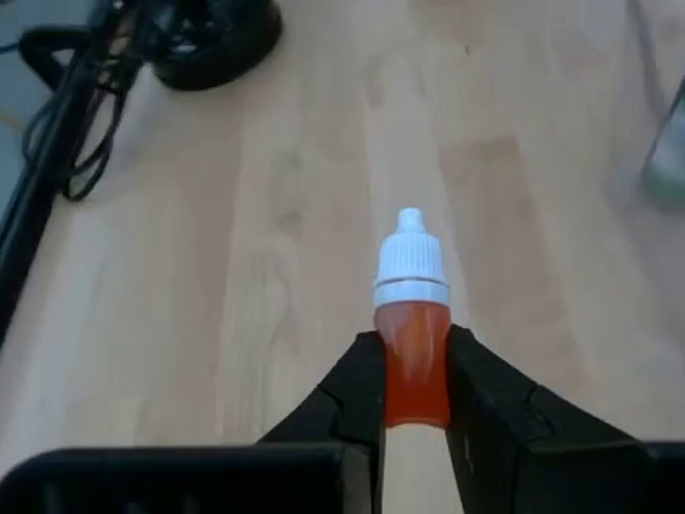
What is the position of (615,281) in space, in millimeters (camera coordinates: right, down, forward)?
(142, 13, 232)

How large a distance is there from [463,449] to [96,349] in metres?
0.28

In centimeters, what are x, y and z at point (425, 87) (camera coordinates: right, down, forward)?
(6.2, -12.5, 33.9)

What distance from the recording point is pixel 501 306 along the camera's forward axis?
0.794 ft

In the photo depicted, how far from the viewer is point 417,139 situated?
315 mm

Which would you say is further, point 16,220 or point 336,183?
point 16,220

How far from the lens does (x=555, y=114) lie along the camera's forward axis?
29.5cm

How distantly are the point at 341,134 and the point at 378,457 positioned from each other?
0.29m

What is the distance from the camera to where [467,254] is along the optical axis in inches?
10.34

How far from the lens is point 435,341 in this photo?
9.9 centimetres

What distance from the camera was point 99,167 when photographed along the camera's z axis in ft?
1.22

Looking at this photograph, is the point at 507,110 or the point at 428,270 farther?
the point at 507,110

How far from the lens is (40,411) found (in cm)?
28.5

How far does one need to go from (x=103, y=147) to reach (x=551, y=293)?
1.142 feet

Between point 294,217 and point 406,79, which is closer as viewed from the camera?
point 294,217

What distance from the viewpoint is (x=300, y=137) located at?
1.135 ft

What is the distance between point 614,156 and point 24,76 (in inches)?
108.33

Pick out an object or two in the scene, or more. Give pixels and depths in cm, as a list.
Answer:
- white cap (411, 261): 11.2 cm
